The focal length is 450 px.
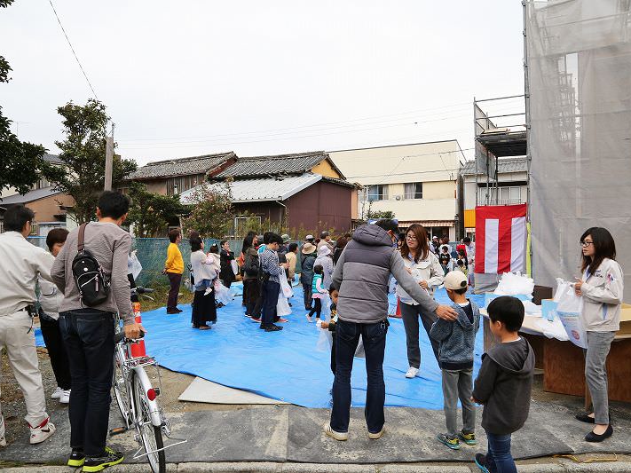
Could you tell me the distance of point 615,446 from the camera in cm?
360

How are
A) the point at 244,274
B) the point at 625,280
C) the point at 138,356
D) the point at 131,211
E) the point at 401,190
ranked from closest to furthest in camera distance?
the point at 138,356, the point at 625,280, the point at 244,274, the point at 131,211, the point at 401,190

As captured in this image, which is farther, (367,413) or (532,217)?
(532,217)

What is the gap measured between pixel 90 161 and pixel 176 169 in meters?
11.9

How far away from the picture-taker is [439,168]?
33.1 metres

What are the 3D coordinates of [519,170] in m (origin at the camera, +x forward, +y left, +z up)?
(26.98, -12.09, 3.89)

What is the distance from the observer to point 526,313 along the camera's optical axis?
221 inches

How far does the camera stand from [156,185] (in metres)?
25.5

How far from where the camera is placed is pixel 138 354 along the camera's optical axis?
363 cm

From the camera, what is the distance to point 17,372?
11.8 feet

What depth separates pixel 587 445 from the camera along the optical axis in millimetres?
3613

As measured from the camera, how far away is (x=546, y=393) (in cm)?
497

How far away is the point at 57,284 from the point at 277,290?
4.98 m

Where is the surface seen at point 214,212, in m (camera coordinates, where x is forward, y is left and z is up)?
(16.44, 3.67, 0.87)

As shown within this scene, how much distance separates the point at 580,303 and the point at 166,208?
16428 mm

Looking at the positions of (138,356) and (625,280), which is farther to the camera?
(625,280)

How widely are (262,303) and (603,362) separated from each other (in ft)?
19.7

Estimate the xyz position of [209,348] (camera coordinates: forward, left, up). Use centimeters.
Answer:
(682, 160, -168)

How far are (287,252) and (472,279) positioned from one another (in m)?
6.51

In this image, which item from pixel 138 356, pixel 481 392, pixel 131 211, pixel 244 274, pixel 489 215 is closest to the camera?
pixel 481 392

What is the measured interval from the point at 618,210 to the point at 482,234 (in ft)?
17.0

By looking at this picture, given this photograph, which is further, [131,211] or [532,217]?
[131,211]

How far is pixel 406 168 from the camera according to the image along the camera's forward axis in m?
34.6
